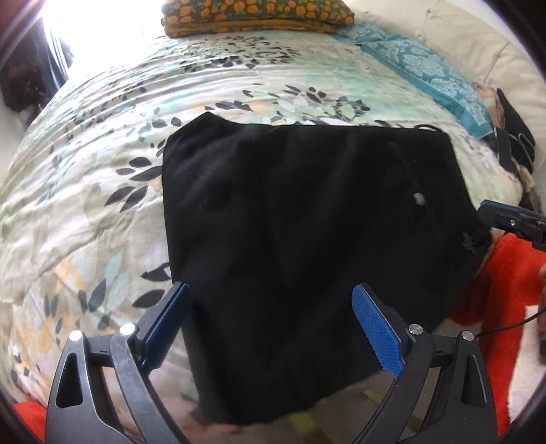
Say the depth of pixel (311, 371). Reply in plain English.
Approximately 10.3 cm.
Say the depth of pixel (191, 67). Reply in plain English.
Approximately 38.2 cm.
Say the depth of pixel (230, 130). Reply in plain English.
Approximately 18.3 cm.
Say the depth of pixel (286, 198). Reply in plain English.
Approximately 15.0 cm.
